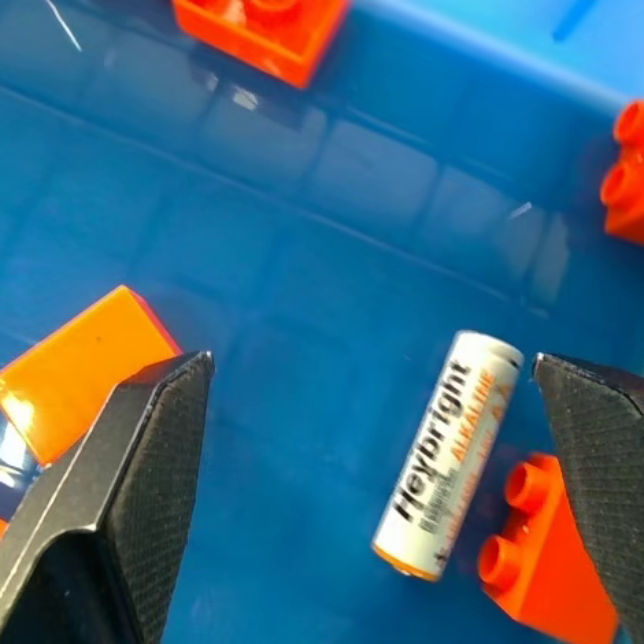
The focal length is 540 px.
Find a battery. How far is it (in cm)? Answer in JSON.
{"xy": [448, 452], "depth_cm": 11.6}
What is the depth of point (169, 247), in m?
0.127
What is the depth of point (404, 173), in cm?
13.5
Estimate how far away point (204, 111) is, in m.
0.131
